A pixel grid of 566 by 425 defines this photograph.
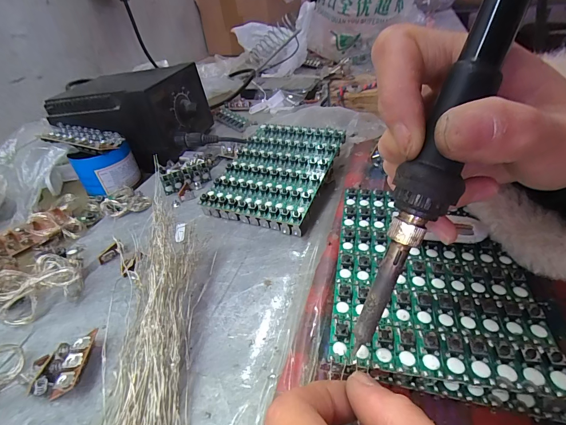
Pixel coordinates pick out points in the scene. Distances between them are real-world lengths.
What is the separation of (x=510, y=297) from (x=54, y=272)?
0.26 metres

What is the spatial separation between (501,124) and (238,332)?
16.3 centimetres

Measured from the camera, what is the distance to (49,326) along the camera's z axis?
7.98 inches

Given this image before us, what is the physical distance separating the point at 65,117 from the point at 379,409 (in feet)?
1.27

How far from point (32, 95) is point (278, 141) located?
370mm

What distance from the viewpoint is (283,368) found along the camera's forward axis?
6.60 inches

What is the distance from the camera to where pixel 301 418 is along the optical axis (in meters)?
0.09

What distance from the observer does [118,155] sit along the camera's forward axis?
313 mm

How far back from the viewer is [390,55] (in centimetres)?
11.5

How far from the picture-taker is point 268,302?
0.20 m

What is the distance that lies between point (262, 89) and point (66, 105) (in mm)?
273

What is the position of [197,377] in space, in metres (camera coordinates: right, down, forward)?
(-0.045, 0.087, 0.170)

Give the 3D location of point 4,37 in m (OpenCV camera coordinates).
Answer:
(-0.348, -0.219, 0.403)

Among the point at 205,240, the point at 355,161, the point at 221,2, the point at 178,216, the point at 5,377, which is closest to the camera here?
the point at 5,377

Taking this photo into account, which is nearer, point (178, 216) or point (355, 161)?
point (178, 216)

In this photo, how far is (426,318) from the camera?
6.01 inches

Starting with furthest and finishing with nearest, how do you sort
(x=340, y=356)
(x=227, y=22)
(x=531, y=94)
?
(x=227, y=22), (x=340, y=356), (x=531, y=94)

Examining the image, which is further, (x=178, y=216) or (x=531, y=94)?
(x=178, y=216)

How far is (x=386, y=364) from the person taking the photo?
0.448 ft

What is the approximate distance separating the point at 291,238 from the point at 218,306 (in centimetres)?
7.6

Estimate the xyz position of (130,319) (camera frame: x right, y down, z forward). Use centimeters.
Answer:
(-9.5, 6.7, 20.1)

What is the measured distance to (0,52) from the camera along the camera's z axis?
0.40 m

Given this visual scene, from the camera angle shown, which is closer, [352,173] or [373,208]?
[373,208]
